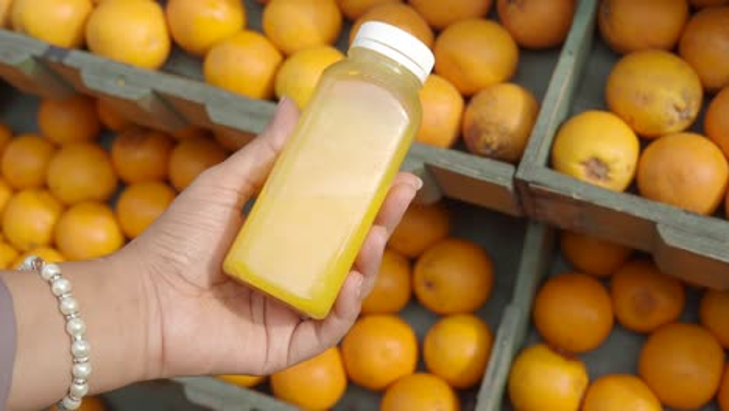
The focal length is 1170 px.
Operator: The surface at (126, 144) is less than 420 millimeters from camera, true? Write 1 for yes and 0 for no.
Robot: 0
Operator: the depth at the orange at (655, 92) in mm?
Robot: Approx. 771 millimeters.
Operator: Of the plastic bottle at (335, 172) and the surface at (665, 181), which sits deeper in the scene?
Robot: The surface at (665, 181).
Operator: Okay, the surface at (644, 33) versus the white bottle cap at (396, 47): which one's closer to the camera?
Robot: The white bottle cap at (396, 47).
